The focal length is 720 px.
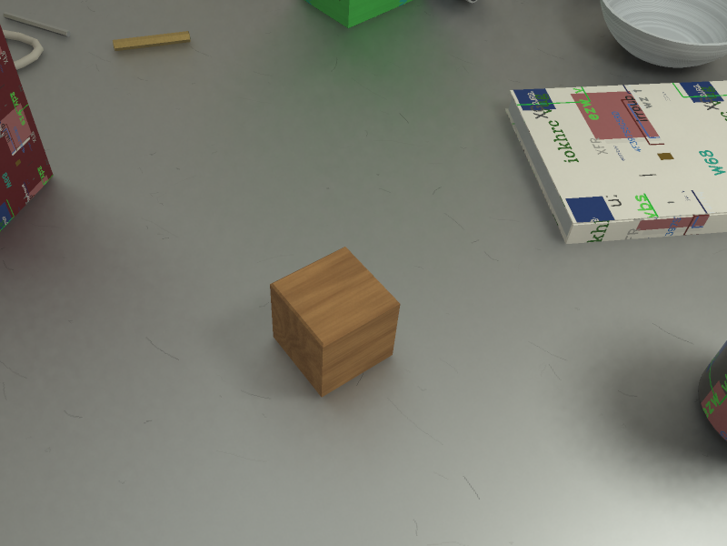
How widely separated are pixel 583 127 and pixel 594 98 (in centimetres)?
3.8

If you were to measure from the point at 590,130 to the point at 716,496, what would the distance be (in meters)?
0.26

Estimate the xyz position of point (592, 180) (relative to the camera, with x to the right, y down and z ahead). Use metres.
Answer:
(0.147, -0.059, 0.464)

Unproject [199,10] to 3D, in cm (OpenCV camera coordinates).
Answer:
(-13.7, -21.9, 60.5)

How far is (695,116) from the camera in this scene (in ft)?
1.69

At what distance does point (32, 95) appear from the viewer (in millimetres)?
517

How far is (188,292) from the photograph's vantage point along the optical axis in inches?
16.04

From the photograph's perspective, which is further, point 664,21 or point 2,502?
point 664,21

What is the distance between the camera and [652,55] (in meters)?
0.56

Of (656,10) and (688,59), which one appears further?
(656,10)

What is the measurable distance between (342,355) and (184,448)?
0.286ft

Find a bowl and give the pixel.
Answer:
[672,25]

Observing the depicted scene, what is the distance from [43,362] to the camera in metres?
0.37

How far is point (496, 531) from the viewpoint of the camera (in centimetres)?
32.7

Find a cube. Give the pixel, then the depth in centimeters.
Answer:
[333, 319], 34.3 centimeters

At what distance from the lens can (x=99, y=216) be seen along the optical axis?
1.452 ft

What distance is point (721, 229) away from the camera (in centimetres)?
46.2

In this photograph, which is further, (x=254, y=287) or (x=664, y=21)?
(x=664, y=21)

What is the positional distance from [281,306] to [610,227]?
0.707 ft
